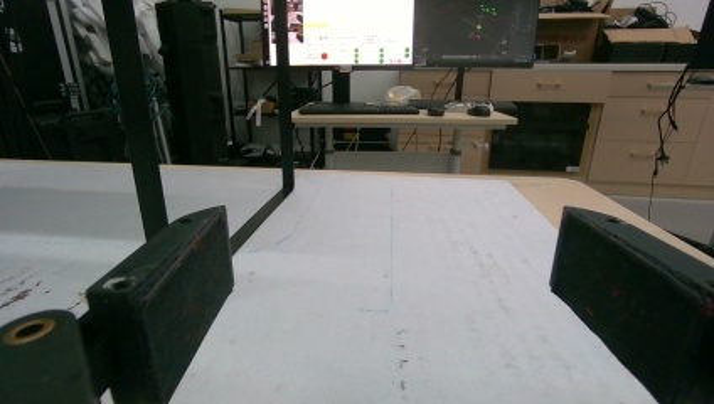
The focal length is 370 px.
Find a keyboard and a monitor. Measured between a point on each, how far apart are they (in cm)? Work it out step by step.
Keyboard: pixel (315, 108), depth ≈ 138.1 cm
Monitor: pixel (472, 32), depth ≈ 143.3 cm
Difference across the image ≈ 68.5 cm
Depth difference = 143.3 - 138.1 = 5.2 cm
Total distance = √(difference across the image² + depth difference²) = √(68.5² + 5.2²) = 68.7 cm
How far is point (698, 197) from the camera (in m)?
2.241
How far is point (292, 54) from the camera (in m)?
1.464
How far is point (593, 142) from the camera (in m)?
2.269
